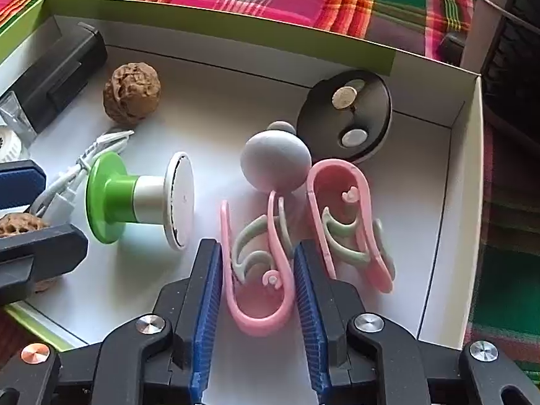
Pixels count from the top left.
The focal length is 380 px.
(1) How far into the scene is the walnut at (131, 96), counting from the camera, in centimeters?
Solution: About 15.3 cm
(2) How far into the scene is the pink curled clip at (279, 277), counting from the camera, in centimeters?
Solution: About 11.2 cm
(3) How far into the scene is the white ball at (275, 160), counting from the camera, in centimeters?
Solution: About 13.3 cm
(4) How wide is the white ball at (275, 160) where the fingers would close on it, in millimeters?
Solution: About 24 mm
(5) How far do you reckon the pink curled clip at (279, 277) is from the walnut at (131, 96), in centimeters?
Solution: About 9.5 cm
